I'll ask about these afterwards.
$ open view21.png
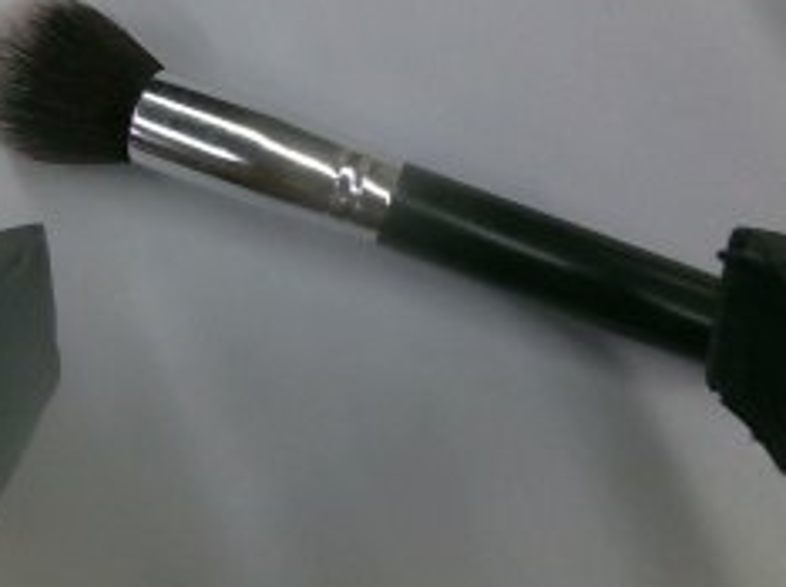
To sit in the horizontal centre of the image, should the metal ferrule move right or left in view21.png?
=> right
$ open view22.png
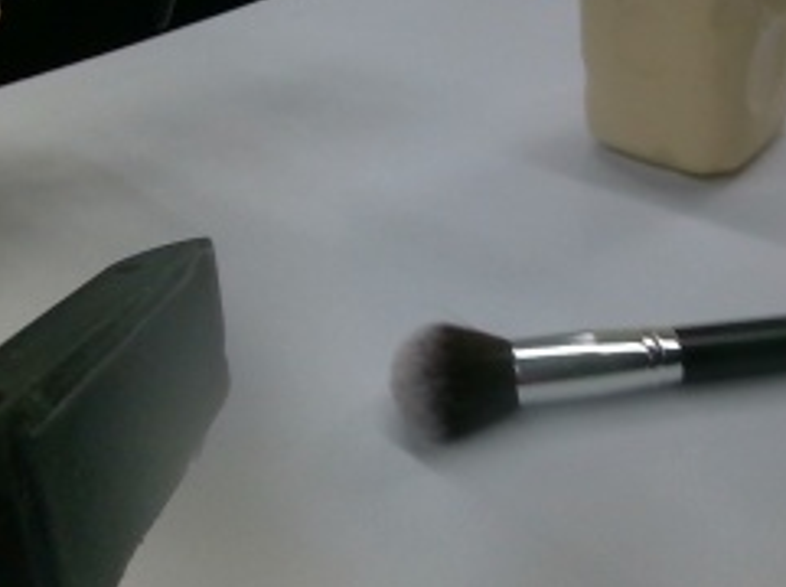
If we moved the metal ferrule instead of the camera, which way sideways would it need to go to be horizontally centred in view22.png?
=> left
